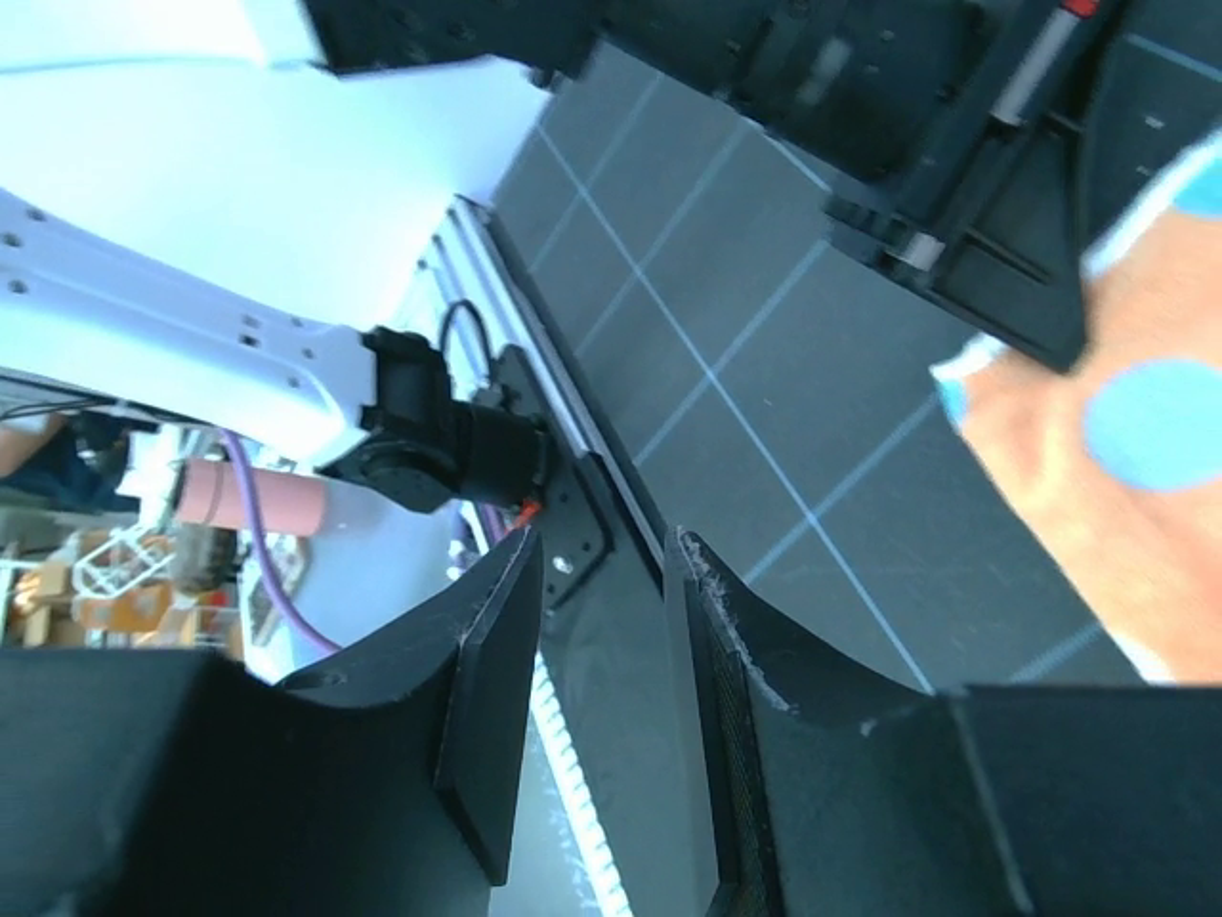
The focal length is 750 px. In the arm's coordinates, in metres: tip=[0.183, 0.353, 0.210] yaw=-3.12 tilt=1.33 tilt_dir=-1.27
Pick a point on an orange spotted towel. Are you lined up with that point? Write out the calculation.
Orange spotted towel: at (1100, 453)
Spot straight below the gripper: (1002, 627)
Error right in the image ≈ 0.045 m
Error up in the image ≈ 0.053 m
Image right, in the arm's axes = (cos(yaw), sin(yaw)) = (cos(-3.12), sin(-3.12)) = (-1.000, -0.022)
Image up, in the arm's axes = (-sin(yaw), cos(yaw)) = (0.022, -1.000)
Move = error right * image right + error up * image up = 0.045 * (-1.000, -0.022) + 0.053 * (0.022, -1.000) = (-0.044, -0.054) m
Goal = tip + move = (0.183, 0.353) + (-0.044, -0.054) = (0.139, 0.299) m
Distance to move = sqrt((-0.044)^2 + (-0.054)^2) = 0.070 m
Lined up (within 0.02 m)? 0.070 >= 0.02, so no
